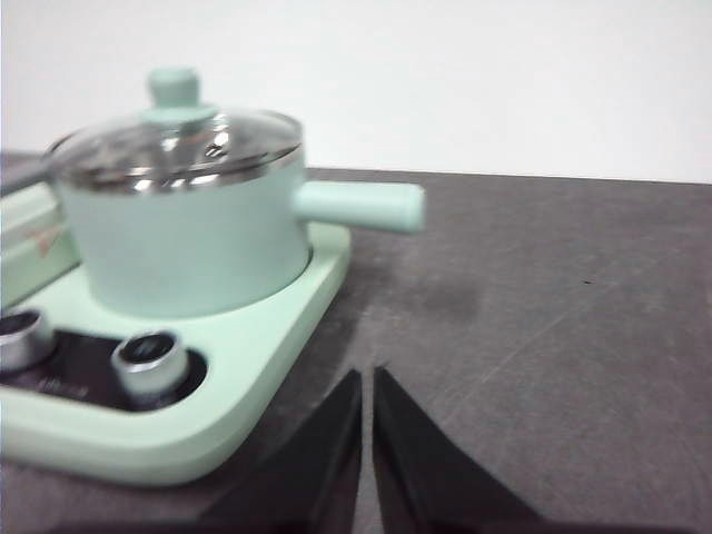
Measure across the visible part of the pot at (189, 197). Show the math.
Physical span ≈ 14.7 cm
Edge pixels: (182, 69), (278, 290)
Span in the image = √((278 − 182)² + (290 − 69)²) = 241 px
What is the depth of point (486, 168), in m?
0.703
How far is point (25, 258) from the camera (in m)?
0.333
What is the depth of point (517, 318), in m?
0.390
